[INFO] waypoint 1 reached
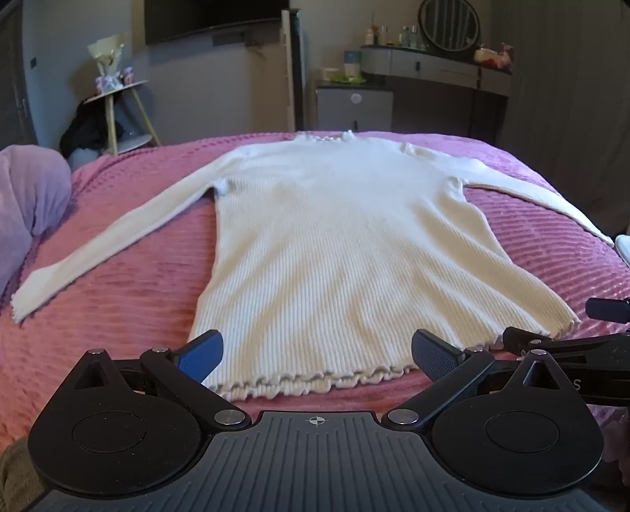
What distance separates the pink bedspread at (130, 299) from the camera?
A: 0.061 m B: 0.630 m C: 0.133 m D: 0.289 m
D

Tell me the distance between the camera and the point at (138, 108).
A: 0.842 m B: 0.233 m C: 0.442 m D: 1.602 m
D

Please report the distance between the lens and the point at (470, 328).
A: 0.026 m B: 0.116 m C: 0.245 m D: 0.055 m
C

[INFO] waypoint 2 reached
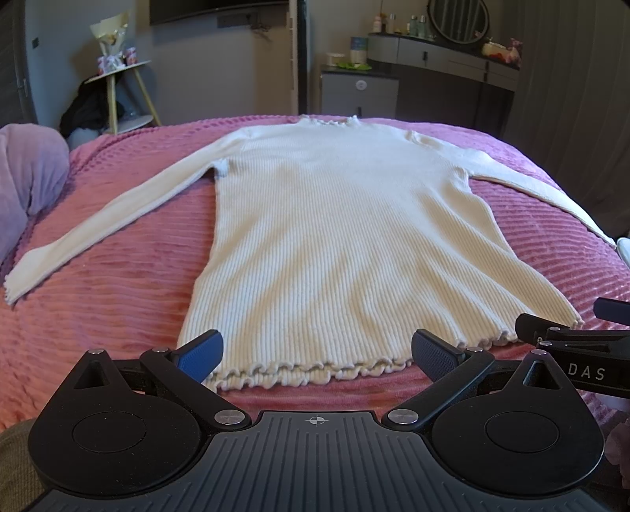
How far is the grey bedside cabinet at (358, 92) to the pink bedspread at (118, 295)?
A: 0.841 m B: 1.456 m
B

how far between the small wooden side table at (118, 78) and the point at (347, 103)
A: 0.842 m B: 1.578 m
B

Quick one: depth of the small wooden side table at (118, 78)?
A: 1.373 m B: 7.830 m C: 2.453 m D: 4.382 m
A

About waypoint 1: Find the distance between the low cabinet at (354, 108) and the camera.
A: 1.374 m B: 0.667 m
A

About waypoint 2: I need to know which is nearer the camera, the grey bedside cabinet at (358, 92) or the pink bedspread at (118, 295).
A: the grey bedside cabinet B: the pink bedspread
B

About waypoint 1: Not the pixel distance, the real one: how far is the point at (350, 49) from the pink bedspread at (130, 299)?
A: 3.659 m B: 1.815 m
B

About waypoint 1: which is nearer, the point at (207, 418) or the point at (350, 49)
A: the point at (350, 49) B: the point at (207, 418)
B

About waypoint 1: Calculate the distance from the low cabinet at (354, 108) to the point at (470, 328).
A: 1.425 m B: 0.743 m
A

